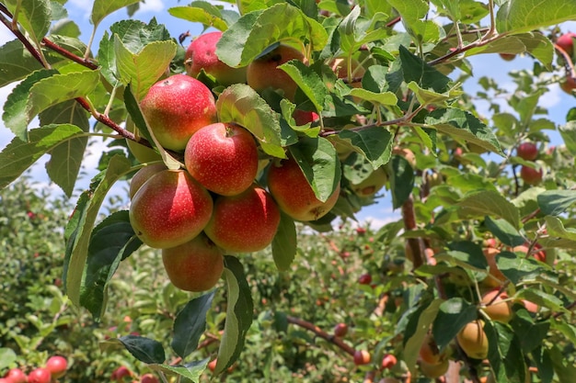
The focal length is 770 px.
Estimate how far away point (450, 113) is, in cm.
66.0
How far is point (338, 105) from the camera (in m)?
0.658
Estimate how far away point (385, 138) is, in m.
0.655
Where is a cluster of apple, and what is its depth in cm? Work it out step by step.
Pixel: (213, 172)
Opposite edges: (202, 289), (219, 32)
Apparent size = √((219 − 202)² + (289 − 32)²) = 258 px
Physical size ≈ 22.5 cm
Distance = focal length × physical size ÷ apparent size = 770 × 22.5 ÷ 258 = 67.2 cm
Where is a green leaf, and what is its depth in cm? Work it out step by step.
Pixel: (88, 223)
Opposite edges: (66, 293), (118, 155)
Apparent size = √((118 − 66)² + (293 − 155)²) = 147 px
Physical size ≈ 12.1 cm
Distance = focal length × physical size ÷ apparent size = 770 × 12.1 ÷ 147 = 63.4 cm
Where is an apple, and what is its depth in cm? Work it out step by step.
Pixel: (170, 209)
Opposite edges: (134, 231), (204, 188)
Apparent size = √((204 − 134)² + (231 − 188)²) = 82 px
Physical size ≈ 7.0 cm
Distance = focal length × physical size ÷ apparent size = 770 × 7.0 ÷ 82 = 65.7 cm
